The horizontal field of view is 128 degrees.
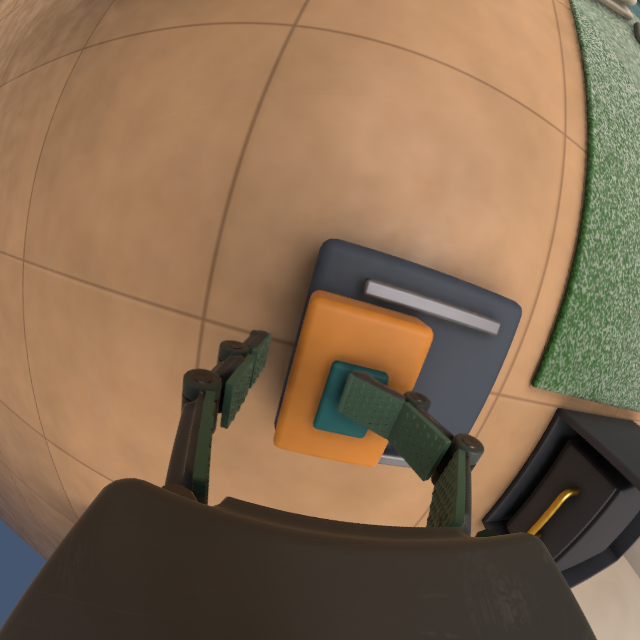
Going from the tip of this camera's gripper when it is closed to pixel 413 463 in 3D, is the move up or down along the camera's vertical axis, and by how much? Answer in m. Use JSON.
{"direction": "down", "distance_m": 0.033}

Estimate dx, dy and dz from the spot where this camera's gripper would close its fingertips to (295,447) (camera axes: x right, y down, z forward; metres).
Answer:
(-0.020, 0.053, 0.016)

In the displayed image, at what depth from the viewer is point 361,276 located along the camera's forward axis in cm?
19.4

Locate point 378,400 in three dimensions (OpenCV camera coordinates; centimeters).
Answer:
(3.0, 4.1, 14.1)

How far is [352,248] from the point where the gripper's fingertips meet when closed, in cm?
8.9

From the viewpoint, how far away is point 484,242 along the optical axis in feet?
0.76

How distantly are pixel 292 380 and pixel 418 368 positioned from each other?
78 mm

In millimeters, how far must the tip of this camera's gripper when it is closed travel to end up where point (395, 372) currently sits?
42

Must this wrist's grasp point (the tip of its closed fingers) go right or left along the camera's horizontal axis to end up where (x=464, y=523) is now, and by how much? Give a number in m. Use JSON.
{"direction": "right", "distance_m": 0.041}

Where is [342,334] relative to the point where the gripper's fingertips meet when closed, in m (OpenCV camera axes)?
(0.009, -0.026, -0.004)

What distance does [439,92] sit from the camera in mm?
197

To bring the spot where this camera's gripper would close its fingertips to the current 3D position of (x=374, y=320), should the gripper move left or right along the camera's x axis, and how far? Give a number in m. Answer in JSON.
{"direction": "right", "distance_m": 0.027}

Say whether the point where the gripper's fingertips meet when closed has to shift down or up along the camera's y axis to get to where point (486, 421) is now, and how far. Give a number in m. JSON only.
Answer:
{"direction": "down", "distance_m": 0.083}

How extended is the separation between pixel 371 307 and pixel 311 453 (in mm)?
108

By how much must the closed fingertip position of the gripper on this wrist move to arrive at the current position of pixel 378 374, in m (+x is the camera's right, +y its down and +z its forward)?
(0.030, -0.003, -0.006)

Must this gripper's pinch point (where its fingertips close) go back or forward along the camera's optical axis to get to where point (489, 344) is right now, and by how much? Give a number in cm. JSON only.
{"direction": "forward", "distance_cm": 3.7}

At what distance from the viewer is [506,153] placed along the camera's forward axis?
0.683 feet

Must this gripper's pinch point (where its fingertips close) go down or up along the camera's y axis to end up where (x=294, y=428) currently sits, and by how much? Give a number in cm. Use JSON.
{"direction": "down", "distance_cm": 3.7}

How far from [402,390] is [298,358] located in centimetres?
6.8

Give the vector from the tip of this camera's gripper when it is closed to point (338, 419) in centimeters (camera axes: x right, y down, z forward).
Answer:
(0.8, 2.6, 0.1)
